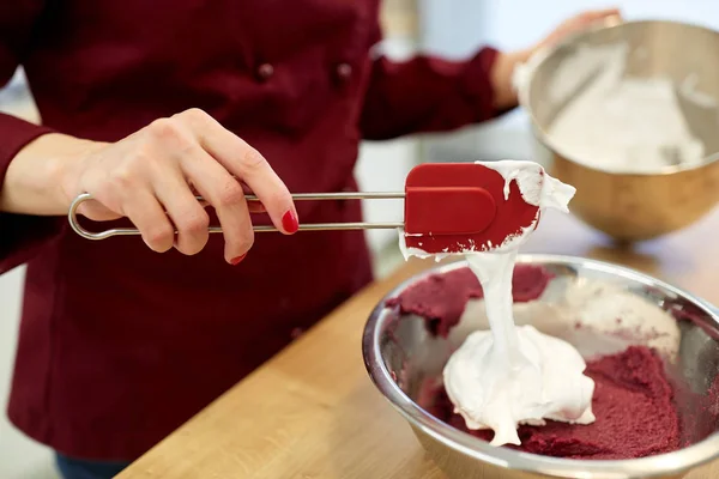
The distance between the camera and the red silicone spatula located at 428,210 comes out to 685 mm.
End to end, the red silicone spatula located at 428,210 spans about 270 mm.
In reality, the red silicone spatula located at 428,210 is 46 mm wide.
